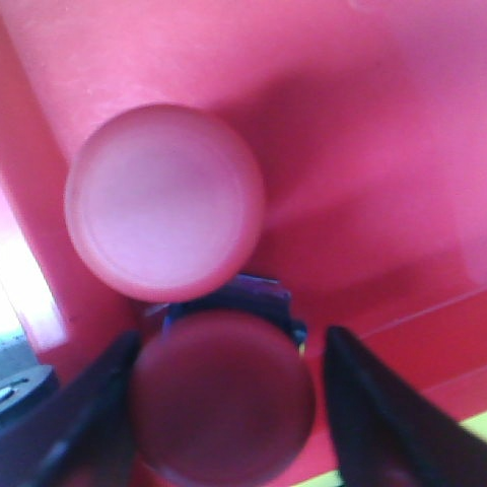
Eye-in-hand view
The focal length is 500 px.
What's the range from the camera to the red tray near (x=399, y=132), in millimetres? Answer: Maybe 171 mm.
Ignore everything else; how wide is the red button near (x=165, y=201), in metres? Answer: It measures about 0.038 m.
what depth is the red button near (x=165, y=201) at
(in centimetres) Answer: Roughly 9.5 cm from the viewpoint.
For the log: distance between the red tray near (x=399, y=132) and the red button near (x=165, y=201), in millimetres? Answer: It's about 107 mm.
